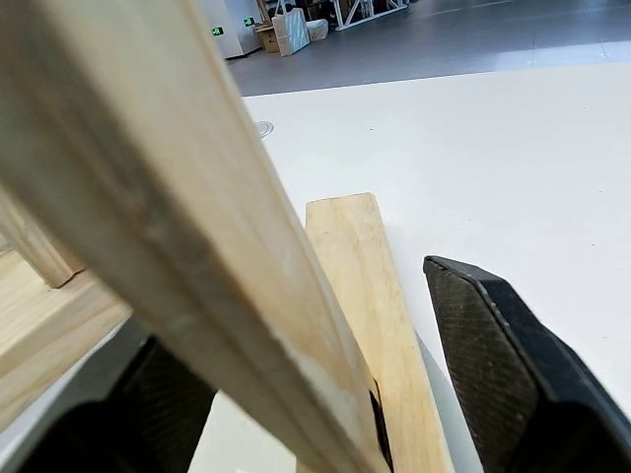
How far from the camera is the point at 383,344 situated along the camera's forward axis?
0.321 ft

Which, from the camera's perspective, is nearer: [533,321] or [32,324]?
[533,321]

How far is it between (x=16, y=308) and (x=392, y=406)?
0.620 feet

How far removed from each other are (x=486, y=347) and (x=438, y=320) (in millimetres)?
32

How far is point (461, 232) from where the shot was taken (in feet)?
0.501

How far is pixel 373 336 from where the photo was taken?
0.101 m

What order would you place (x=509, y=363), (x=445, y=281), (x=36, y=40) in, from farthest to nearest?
1. (x=445, y=281)
2. (x=509, y=363)
3. (x=36, y=40)

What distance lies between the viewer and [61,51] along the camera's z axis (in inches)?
1.01

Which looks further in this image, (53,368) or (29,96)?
(53,368)

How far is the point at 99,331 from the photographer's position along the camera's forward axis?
0.519 feet

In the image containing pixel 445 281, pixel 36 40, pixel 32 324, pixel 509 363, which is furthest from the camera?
pixel 32 324

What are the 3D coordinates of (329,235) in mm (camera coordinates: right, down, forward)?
(1, -8, 147)

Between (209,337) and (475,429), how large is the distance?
66 millimetres

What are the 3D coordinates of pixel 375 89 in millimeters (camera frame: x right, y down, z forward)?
(54, -181, 336)

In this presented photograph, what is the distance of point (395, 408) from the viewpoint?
83mm

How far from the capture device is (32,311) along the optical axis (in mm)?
147

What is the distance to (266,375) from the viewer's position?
0.149ft

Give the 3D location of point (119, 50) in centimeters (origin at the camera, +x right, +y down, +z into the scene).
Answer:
(-2.2, -2.1, 3.1)

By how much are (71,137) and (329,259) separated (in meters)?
0.110

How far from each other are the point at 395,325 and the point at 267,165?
0.221ft

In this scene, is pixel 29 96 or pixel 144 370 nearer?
pixel 29 96

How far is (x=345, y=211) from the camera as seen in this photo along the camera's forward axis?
0.159 meters
